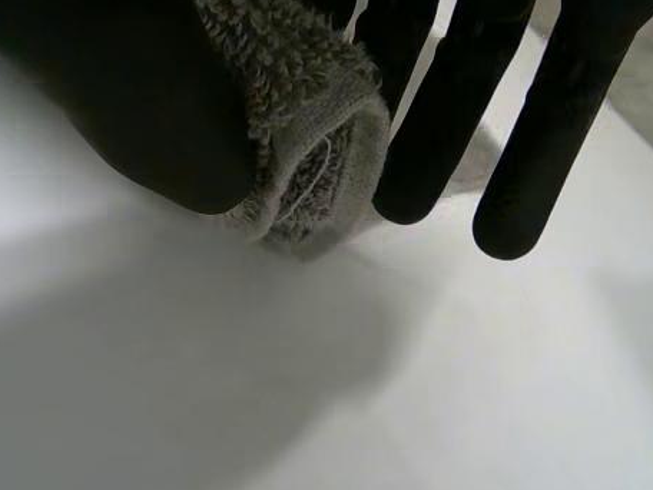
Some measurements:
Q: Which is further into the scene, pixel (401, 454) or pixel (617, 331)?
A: pixel (617, 331)
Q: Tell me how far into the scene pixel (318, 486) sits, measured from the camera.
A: 14.1 centimetres
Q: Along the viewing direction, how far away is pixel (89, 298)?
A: 13.9 centimetres
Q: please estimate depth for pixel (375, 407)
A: 16.5 centimetres
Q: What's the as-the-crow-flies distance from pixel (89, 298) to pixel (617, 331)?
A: 24.2 centimetres
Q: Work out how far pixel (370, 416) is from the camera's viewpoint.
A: 16.2 centimetres
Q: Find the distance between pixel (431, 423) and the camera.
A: 17.3 centimetres
